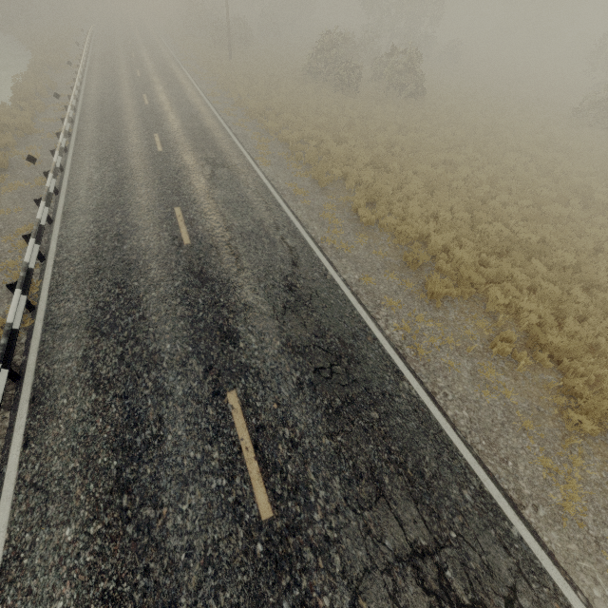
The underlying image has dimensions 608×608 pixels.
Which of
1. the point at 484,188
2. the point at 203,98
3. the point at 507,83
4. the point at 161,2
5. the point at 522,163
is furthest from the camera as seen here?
the point at 161,2

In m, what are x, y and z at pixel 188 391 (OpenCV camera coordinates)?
(-2.26, 1.72, 5.94)

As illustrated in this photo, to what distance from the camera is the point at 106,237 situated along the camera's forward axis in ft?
30.3

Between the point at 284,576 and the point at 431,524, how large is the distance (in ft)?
7.66

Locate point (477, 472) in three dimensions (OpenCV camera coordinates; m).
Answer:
(3.05, 2.96, 5.34)

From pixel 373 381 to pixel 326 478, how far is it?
215cm

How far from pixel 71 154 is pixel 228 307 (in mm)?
11983

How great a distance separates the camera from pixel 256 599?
401cm

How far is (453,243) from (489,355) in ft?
14.1

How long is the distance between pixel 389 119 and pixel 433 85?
445 inches

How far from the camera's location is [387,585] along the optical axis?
4.18 metres

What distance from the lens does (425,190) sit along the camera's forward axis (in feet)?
41.2

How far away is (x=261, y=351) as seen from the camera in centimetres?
666

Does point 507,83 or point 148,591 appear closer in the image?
point 148,591

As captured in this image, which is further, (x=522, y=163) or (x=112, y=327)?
(x=522, y=163)

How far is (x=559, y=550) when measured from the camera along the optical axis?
4.75 m

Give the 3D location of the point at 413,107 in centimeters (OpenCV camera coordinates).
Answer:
(775, -1385, 2147)

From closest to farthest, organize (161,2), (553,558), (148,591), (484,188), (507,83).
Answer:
1. (148,591)
2. (553,558)
3. (484,188)
4. (507,83)
5. (161,2)

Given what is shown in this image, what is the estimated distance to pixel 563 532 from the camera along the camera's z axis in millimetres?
4934

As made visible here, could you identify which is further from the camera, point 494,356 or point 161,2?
point 161,2

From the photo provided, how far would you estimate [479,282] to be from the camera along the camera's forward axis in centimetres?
909

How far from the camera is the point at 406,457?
539 cm
